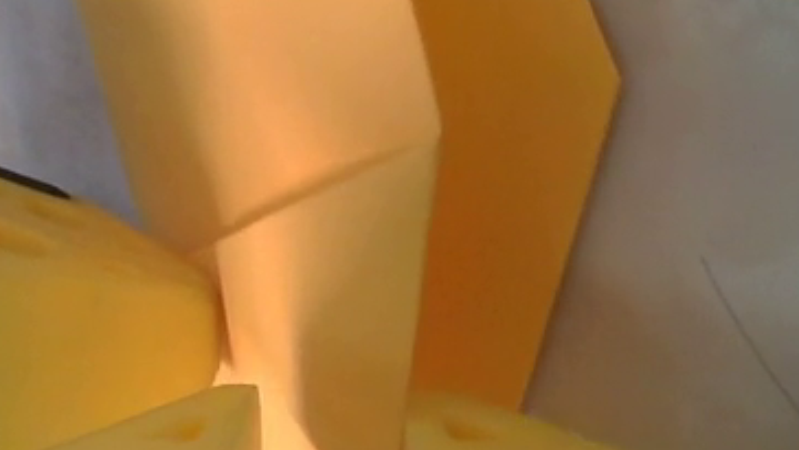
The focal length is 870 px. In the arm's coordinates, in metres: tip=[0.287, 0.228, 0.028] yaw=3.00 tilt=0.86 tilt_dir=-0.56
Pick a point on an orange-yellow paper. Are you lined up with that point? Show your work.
Orange-yellow paper: pixel (301, 51)
Spot straight below the gripper: (346, 417)
Gap right in the image ≈ -0.010 m
Gap up in the image ≈ 0.040 m
Image right, in the arm's axes = (cos(yaw), sin(yaw)) = (cos(3.00), sin(3.00)) = (-0.990, 0.141)
Image up, in the arm's axes = (-sin(yaw), cos(yaw)) = (-0.141, -0.990)
Move = gap right · image right + gap up · image up = -0.010 · (-0.990, 0.141) + 0.040 · (-0.141, -0.990) = (0.004, -0.041) m
Goal = tip + move = (0.287, 0.228) + (0.004, -0.041) = (0.291, 0.187) m
Distance to move = √(0.004² + (-0.041)²) = 0.041 m
Lined up (within 0.02 m)? 0.041 ≥ 0.02, so no
